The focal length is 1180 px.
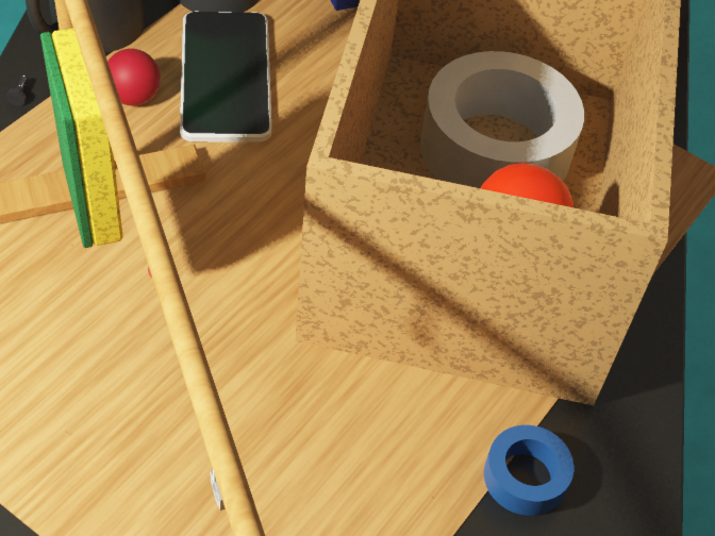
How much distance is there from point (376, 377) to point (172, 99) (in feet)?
0.954

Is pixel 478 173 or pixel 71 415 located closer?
pixel 71 415

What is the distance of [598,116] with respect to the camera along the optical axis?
936 millimetres

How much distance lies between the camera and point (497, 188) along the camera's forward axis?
0.729m

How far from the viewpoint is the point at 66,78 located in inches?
25.54

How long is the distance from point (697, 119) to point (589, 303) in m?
1.298

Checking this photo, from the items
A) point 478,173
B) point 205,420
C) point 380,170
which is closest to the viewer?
point 205,420

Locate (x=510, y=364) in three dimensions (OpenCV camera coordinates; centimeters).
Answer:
(9.7, 6.1, 75.5)

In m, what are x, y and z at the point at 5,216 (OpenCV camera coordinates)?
(-0.244, -0.036, 0.820)

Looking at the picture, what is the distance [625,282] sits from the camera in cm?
67.1

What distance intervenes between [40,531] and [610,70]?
21.46 inches

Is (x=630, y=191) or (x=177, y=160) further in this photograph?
(x=177, y=160)

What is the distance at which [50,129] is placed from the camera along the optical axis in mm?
885

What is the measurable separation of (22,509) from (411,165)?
0.375 meters

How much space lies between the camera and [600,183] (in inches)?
35.07

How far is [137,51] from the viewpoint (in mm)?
884

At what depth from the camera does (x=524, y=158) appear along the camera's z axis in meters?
0.833
